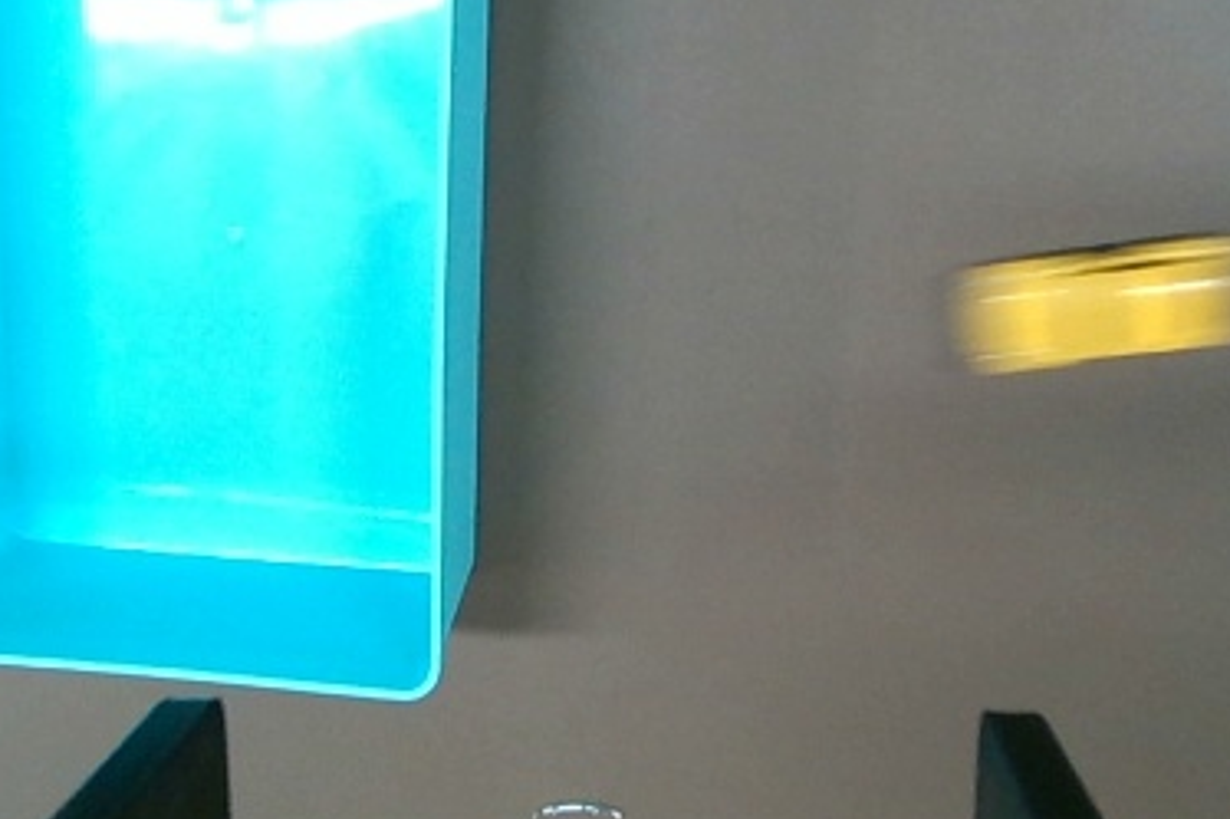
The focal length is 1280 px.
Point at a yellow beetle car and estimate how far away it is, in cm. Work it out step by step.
Pixel: (1175, 294)
Opposite edges: (1108, 249), (1122, 356)
Apparent size = √((1122 − 1108)² + (356 − 249)²) = 108 px
Real size ≈ 4.6 cm
Depth = focal length × real size ÷ apparent size = 1280 × 4.6 ÷ 108 = 54.5 cm
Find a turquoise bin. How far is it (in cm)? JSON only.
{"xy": [143, 74], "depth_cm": 55.6}
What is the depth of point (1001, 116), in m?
0.540
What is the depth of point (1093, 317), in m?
0.536
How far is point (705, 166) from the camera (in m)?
0.549
